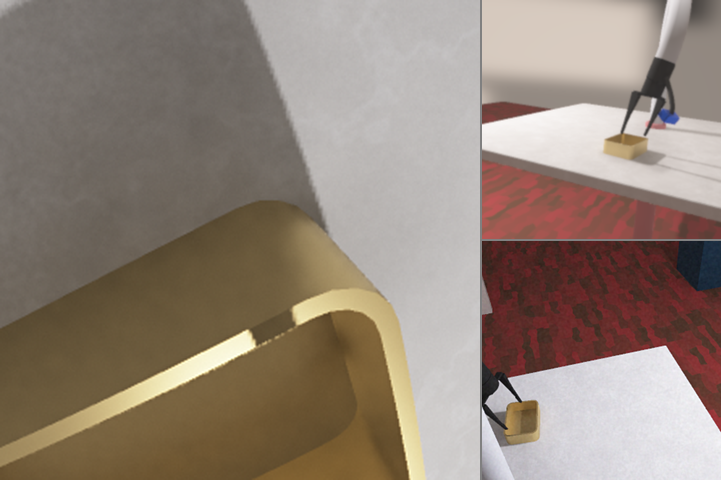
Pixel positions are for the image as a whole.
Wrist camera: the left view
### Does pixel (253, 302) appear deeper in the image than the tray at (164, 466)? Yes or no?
no

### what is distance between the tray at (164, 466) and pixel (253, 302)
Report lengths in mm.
84 mm

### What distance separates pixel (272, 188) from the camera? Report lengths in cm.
14.1 cm

